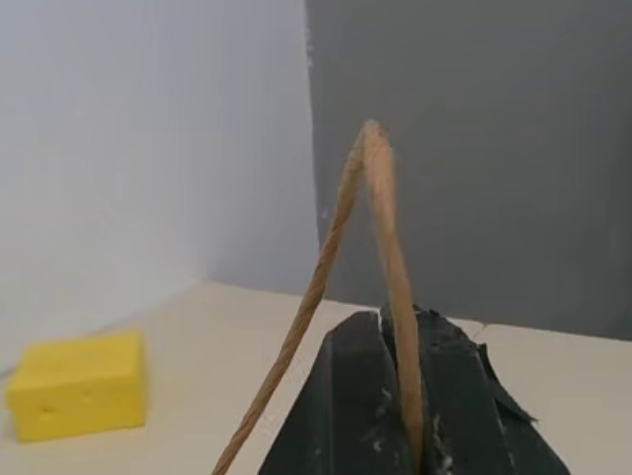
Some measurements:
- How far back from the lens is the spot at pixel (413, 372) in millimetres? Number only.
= 67
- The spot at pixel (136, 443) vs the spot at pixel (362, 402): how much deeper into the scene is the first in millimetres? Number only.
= 433
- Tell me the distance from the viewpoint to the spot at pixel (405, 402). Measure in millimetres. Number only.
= 65
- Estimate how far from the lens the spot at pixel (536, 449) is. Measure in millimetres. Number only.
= 63
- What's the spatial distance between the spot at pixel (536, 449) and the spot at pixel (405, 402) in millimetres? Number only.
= 14
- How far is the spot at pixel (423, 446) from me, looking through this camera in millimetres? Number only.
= 62
